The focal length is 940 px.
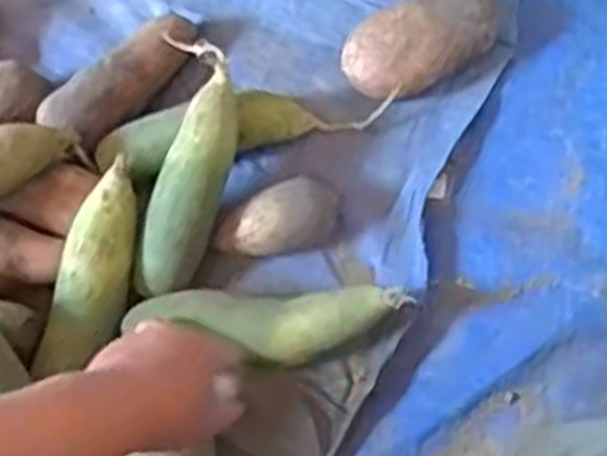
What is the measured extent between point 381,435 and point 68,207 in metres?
0.326

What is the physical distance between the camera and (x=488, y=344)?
0.762 meters

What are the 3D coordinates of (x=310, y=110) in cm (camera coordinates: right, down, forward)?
(0.7, -10.9, 87.2)

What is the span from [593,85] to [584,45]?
1.80 inches

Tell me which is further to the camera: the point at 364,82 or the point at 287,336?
the point at 364,82

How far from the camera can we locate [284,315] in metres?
0.746

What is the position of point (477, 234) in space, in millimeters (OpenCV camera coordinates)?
(149, 6, 800)

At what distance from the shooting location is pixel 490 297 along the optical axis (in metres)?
0.777

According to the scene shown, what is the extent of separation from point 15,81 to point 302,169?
10.51 inches

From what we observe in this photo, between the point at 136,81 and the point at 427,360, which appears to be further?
the point at 136,81

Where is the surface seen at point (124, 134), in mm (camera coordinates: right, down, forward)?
(-156, -81, 834)

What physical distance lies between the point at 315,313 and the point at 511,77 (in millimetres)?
301

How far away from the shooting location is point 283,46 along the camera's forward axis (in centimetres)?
90.4

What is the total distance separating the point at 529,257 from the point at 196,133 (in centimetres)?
29.6

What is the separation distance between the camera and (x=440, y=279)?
78.8 centimetres

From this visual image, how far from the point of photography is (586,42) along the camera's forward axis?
86.6cm

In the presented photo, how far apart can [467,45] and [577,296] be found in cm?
23.9

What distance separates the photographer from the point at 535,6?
88.8 centimetres

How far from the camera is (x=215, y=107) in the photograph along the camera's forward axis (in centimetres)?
77.4

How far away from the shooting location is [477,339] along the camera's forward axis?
766 millimetres
